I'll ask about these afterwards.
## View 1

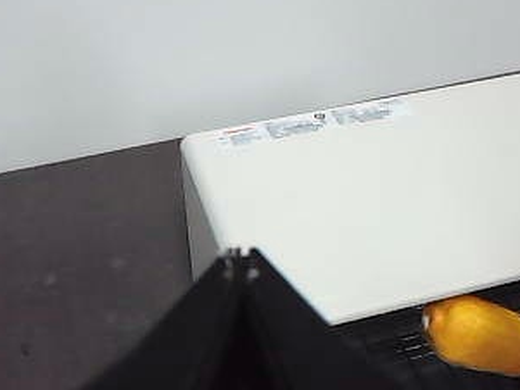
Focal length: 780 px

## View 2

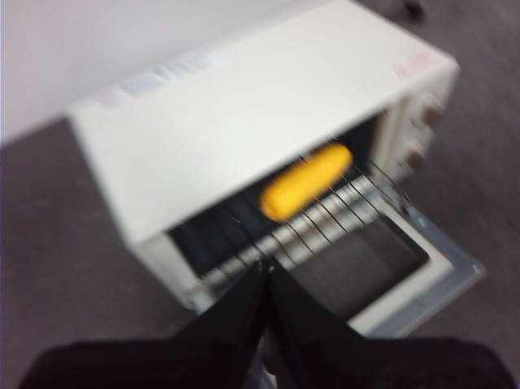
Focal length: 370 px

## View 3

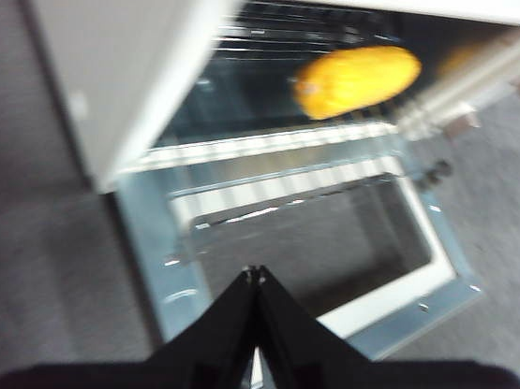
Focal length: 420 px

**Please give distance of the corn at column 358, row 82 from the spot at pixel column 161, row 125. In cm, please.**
17

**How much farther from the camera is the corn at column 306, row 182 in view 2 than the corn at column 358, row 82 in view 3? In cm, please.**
6

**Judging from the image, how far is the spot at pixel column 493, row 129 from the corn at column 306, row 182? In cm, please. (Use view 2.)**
38

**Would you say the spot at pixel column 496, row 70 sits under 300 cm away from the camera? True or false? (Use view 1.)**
true

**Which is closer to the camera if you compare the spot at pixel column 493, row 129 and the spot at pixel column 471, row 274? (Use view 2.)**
spot at pixel column 471, row 274

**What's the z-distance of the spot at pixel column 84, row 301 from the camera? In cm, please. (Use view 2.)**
49

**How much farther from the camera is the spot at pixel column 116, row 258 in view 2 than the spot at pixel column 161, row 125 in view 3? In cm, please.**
32

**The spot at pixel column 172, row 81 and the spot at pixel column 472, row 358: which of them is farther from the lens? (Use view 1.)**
spot at pixel column 172, row 81

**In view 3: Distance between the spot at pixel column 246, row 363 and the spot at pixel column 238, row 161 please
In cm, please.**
24

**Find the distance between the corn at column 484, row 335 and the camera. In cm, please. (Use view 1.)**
44

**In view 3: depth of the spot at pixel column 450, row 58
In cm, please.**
35

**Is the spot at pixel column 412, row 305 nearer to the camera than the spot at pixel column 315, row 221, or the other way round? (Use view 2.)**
spot at pixel column 412, row 305

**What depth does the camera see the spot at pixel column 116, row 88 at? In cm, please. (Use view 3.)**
18

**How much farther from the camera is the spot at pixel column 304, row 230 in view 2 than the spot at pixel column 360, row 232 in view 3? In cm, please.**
9

